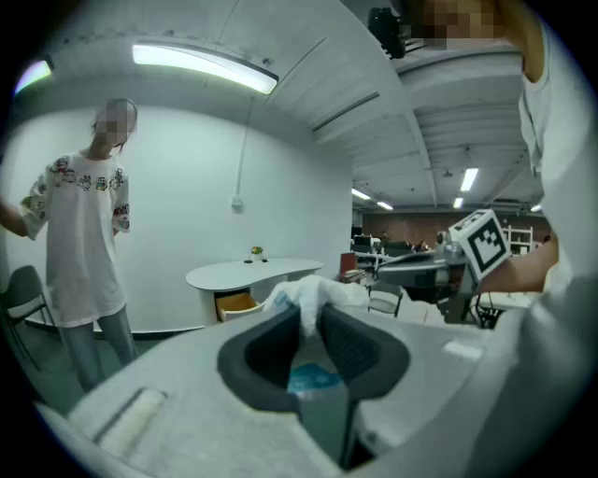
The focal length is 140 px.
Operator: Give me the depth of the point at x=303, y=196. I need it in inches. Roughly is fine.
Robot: 67 in
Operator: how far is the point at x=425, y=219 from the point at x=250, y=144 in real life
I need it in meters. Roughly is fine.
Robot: 6.06 m
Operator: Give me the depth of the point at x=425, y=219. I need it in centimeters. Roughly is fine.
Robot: 436 cm
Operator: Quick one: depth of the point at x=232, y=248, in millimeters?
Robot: 1220 mm
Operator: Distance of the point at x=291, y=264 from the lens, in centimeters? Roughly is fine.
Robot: 129 cm
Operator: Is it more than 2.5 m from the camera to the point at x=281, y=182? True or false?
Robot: False
